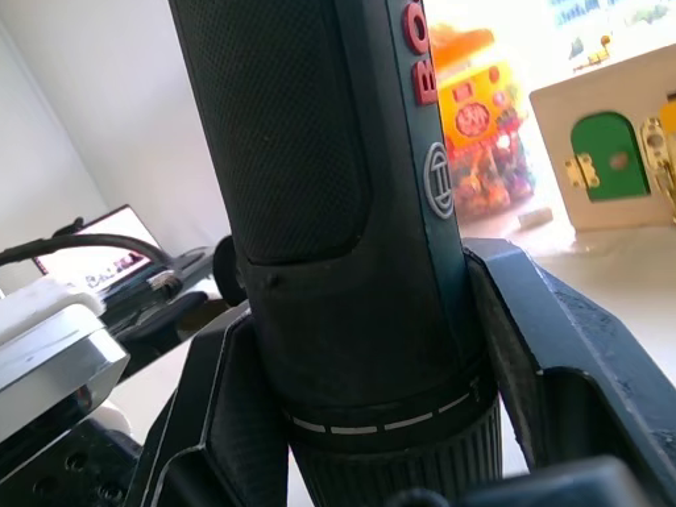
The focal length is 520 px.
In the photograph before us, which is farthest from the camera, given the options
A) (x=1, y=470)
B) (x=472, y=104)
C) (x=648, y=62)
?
(x=472, y=104)

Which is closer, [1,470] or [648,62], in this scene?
[1,470]

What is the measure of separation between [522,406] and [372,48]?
48 mm

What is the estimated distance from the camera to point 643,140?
39.5 cm

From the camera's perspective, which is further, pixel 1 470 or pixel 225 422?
pixel 1 470

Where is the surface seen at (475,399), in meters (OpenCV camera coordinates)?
(0.021, 0.022, 0.077)

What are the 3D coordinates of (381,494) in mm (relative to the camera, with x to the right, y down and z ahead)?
(7, 38, 79)

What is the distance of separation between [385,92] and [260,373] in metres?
0.046

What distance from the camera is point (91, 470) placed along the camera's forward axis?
0.474 feet

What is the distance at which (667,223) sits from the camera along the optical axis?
0.417m

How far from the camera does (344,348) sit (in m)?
0.071

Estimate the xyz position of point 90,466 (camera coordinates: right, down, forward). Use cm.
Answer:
(-7.3, 6.2, 14.4)

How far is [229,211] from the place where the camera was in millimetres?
74

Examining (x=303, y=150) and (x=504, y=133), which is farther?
(x=504, y=133)

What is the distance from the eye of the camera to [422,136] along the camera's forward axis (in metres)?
0.069

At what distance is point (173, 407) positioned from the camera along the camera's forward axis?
68mm

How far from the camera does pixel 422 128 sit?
6.9 cm

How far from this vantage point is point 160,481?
0.190 feet

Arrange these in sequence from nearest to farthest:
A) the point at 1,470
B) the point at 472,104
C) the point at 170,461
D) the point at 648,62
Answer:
1. the point at 170,461
2. the point at 1,470
3. the point at 648,62
4. the point at 472,104

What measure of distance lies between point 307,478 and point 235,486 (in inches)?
1.04

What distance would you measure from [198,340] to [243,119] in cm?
3.7

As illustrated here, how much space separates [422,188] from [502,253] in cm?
2.0

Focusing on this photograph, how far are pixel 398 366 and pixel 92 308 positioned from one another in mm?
89
